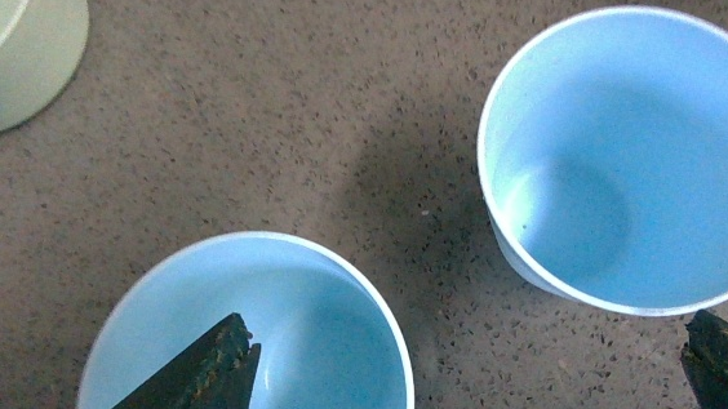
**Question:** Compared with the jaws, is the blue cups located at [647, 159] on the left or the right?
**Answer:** right

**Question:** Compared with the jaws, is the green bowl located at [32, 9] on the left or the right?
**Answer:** left

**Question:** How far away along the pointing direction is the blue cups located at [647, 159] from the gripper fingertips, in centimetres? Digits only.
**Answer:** 8.4

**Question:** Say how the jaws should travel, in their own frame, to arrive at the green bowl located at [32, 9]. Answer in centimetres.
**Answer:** 15.6 to the left / 3.8 up / 13.3 forward

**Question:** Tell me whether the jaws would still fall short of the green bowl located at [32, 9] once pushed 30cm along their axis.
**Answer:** No

